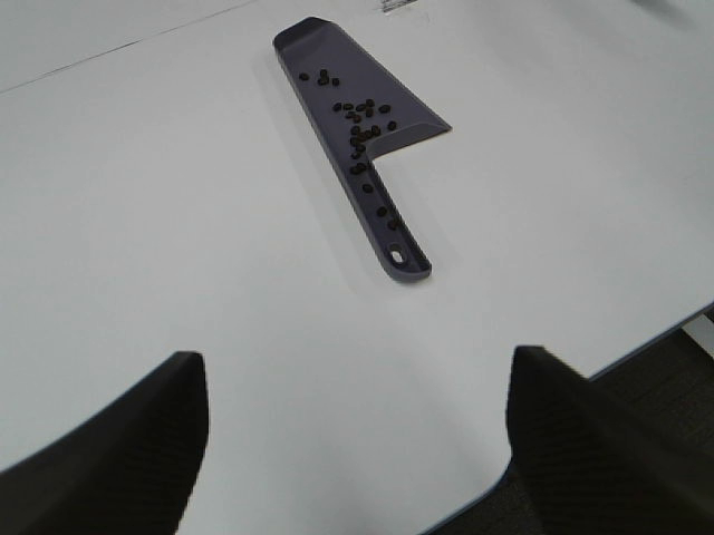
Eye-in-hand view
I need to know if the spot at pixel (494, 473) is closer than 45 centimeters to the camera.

Yes.

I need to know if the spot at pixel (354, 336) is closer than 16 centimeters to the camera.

No.

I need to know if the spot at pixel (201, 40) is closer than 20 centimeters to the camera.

No.

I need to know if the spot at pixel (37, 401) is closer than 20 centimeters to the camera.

No.

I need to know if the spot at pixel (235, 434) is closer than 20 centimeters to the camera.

No.

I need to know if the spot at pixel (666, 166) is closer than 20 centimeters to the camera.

No.

